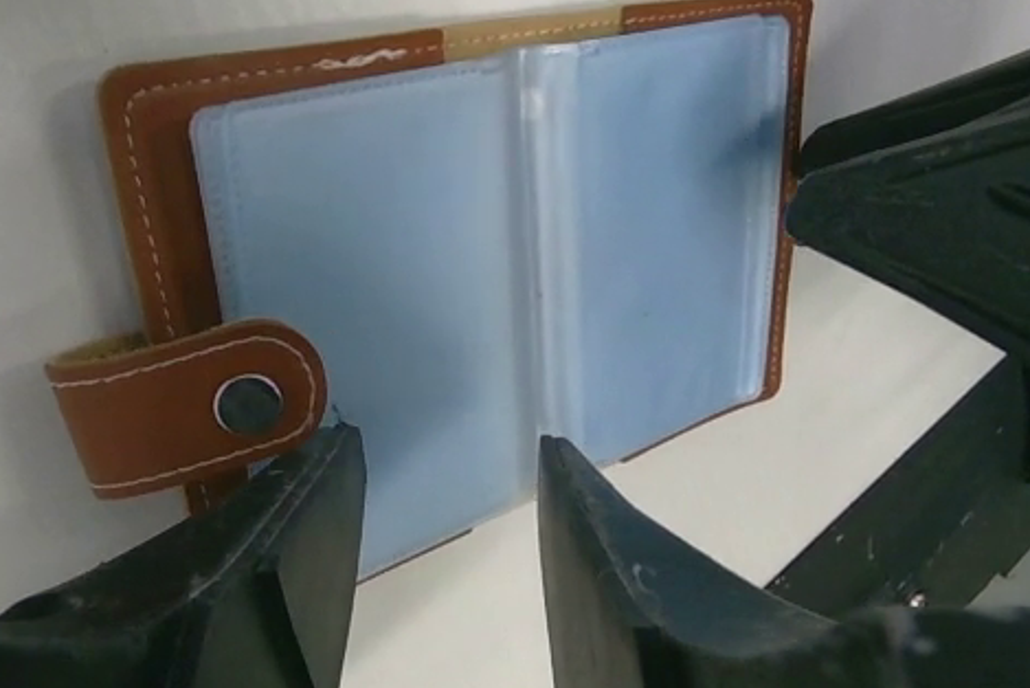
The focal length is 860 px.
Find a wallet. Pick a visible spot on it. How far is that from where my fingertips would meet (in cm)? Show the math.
Where the fingertips would meet: pixel (446, 445), depth ~ 15.0 cm
Wallet: pixel (479, 238), depth ~ 16.1 cm
Ahead = object depth - fingertip depth = 16.1 - 15.0 = 1.1 cm
Right of the fingertips ~ 0.6 cm
Down from the fingertips ~ -3.7 cm
Total distance = sqrt(ahead**2 + right**2 + down**2) = sqrt(1.1**2 + 0.6**2 + (-3.7)**2) = 3.9 cm
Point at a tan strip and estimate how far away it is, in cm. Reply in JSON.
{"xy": [471, 40], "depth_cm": 15.2}
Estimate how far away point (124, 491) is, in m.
0.128
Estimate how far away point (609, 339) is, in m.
0.190
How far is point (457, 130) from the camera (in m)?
0.151
